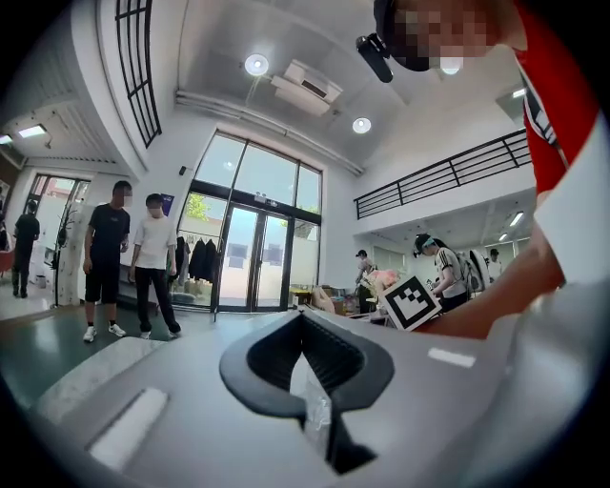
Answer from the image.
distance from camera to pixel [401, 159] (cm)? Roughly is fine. 334 centimetres from the camera.
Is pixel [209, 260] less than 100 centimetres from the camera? no
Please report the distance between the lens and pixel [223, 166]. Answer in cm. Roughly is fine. Close to 291 centimetres.
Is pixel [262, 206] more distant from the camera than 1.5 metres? yes
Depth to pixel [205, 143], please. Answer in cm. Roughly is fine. 245 centimetres or so.
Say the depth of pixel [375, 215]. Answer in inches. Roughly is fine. Around 158 inches.
